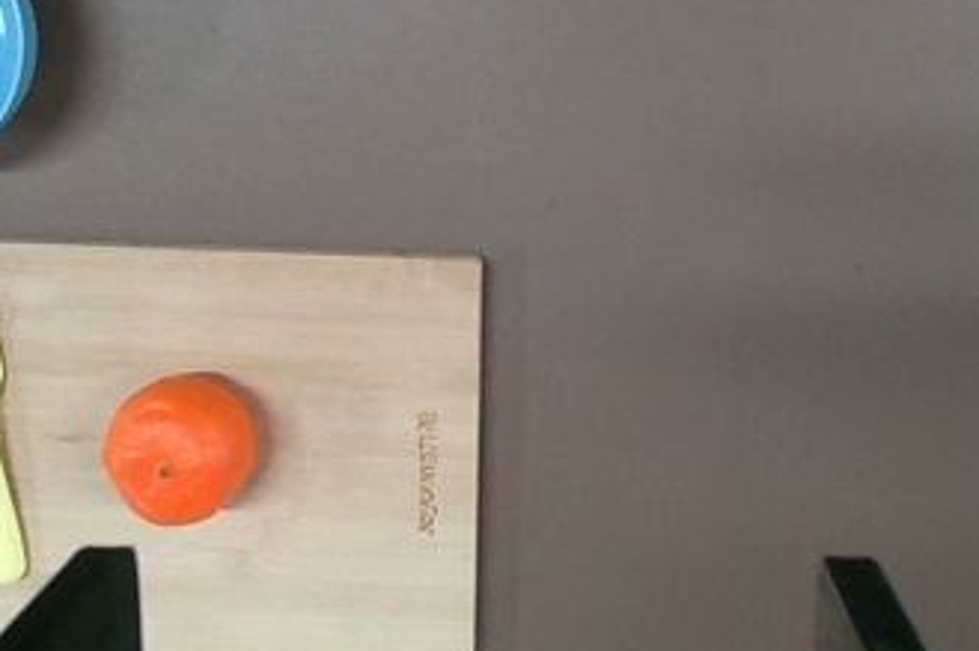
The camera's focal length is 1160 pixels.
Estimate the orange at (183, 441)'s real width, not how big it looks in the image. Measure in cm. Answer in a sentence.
It's about 7.3 centimeters across.
